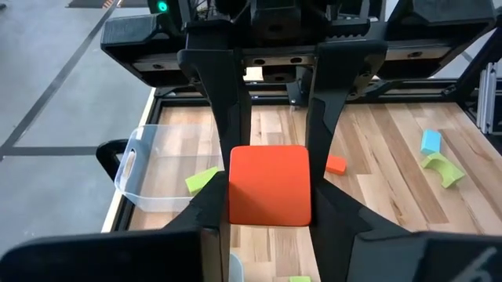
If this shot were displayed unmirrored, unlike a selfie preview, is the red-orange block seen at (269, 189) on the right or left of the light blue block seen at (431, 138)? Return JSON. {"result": "left"}
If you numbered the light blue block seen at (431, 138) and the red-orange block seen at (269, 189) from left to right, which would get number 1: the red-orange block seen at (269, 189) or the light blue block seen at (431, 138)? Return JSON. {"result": "the red-orange block"}
